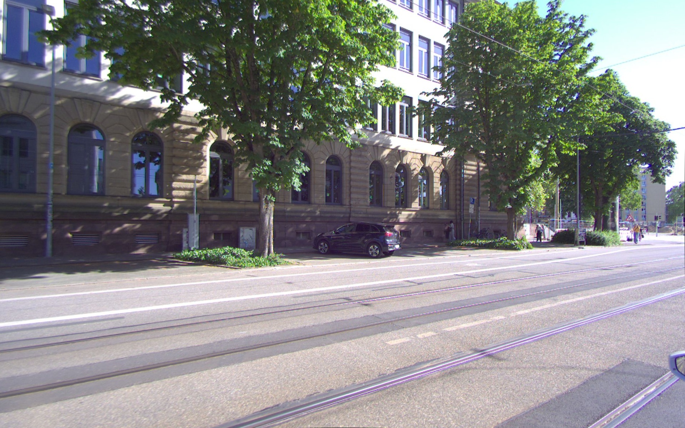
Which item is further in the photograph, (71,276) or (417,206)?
(417,206)

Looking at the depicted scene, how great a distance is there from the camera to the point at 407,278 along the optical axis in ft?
30.9

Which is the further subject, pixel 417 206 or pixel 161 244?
pixel 417 206

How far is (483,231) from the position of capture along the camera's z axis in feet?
92.3

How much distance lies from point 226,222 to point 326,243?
519 cm

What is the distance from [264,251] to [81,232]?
8.28 m

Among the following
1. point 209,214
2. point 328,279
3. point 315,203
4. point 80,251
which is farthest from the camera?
point 315,203

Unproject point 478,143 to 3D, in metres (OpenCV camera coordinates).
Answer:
(7.32, -3.85, 19.20)

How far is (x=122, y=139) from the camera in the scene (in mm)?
15373

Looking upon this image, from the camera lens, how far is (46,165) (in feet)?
44.4

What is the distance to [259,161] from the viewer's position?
1234cm

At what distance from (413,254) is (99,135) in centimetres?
1549

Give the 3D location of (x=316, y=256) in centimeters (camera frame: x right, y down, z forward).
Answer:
(-119, 163, 1480)

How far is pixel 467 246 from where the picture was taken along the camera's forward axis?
70.2 ft

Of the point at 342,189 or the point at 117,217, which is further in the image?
the point at 342,189

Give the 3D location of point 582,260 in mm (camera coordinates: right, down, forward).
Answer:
(9485, 1712, 14071)

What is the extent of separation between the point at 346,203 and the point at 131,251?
1173 cm

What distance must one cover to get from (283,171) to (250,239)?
19.9ft

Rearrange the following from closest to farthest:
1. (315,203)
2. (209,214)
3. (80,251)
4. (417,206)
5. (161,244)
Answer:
(80,251)
(161,244)
(209,214)
(315,203)
(417,206)

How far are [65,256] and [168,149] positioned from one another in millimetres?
5882

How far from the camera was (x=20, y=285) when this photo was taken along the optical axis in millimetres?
8518

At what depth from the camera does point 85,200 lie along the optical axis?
576 inches

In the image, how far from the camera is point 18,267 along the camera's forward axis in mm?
10970
